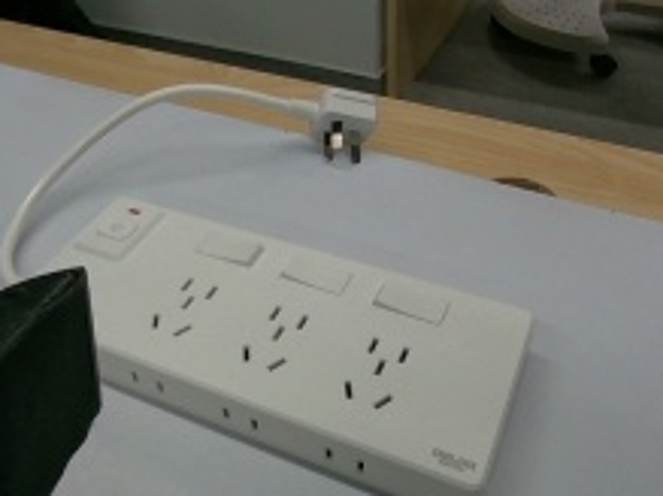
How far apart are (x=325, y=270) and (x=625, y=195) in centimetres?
21.2

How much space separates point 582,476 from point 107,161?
31.6 centimetres

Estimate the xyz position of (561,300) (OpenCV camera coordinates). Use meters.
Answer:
(0.107, 0.025, 0.306)

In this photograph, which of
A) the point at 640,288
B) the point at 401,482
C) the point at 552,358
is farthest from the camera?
the point at 640,288

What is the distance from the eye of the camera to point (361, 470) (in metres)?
0.236

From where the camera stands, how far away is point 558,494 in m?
0.237

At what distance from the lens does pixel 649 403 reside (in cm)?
26.3

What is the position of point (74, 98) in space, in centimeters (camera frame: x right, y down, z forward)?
(-18.5, -10.8, 47.0)

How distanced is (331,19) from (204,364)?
4.696 ft

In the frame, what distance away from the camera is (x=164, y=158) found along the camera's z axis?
40.6 cm

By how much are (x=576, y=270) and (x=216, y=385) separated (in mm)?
183

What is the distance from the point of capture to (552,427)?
0.257 metres

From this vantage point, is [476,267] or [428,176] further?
[428,176]

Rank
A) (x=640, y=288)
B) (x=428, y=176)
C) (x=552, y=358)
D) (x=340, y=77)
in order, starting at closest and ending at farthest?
(x=552, y=358) → (x=640, y=288) → (x=428, y=176) → (x=340, y=77)

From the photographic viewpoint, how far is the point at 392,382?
0.246 m

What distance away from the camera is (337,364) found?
254mm

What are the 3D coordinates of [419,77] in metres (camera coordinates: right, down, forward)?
(0.233, -0.454, 1.752)

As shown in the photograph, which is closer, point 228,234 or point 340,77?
point 228,234

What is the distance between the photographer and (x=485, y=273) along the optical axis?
12.65 inches

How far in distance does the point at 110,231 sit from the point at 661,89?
1.687 m

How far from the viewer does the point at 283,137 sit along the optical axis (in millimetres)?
418

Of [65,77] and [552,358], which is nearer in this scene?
[552,358]

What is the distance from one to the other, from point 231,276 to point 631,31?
6.420 ft
